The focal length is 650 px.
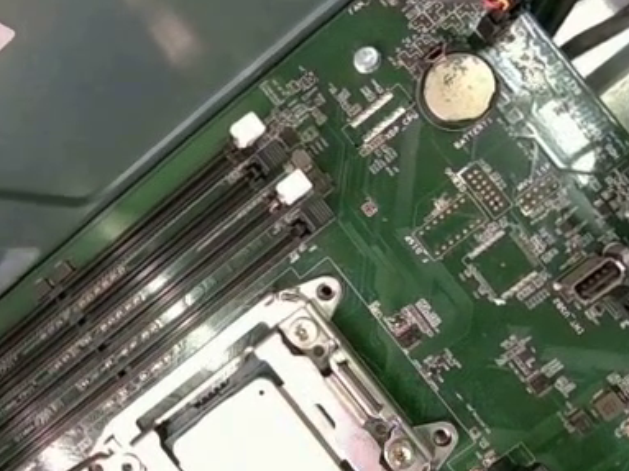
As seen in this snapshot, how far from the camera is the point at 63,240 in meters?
0.20

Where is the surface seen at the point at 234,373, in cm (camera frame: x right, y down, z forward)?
(-2.5, 4.2, 19.6)

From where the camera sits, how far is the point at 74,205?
18.6 centimetres

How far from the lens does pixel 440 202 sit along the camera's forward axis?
7.70 inches

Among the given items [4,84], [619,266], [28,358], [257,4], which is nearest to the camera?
[4,84]

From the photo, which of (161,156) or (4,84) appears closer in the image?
(4,84)

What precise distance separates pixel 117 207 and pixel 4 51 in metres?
0.10

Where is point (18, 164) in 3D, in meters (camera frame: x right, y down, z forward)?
(-0.064, -0.015, 0.137)

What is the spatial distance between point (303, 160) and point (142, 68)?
0.214 feet

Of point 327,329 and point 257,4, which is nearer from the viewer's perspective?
point 257,4

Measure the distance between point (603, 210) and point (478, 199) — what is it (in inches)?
1.40

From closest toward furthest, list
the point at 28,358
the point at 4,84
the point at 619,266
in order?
the point at 4,84, the point at 619,266, the point at 28,358

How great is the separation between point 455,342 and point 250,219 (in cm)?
7.1

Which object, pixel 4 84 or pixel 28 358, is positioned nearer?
pixel 4 84

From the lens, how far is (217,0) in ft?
0.46

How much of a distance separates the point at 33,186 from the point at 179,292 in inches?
2.37

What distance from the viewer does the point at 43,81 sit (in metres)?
0.12

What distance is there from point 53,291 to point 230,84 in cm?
8.6

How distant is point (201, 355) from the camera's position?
198 mm

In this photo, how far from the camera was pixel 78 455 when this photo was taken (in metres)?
0.20

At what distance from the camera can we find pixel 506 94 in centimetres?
19.4

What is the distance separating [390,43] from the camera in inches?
7.71

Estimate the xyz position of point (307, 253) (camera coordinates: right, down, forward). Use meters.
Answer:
(-0.002, 0.006, 0.198)
